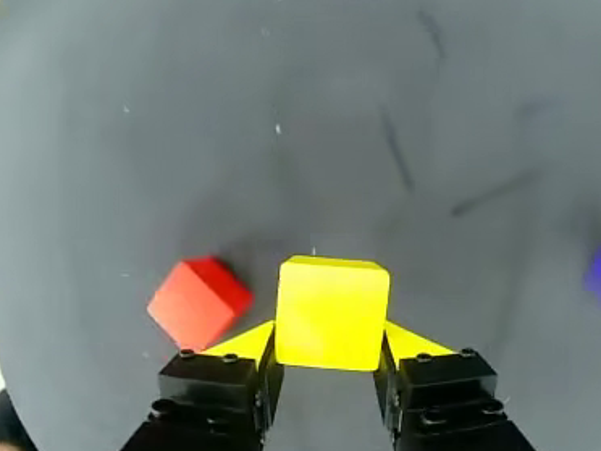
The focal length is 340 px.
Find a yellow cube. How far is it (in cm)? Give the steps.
Position in the image: (332, 301)
Endpoints: (276, 308), (385, 318)
Apparent size = √((385 - 276)² + (318 - 308)²) = 109 px
Physical size ≈ 3.1 cm
Depth = focal length × physical size / apparent size = 340 × 3.1 / 109 = 9.7 cm
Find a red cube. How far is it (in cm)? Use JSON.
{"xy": [202, 298], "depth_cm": 12.1}
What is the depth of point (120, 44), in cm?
16.7
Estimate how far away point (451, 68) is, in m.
0.16
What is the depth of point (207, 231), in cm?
15.4
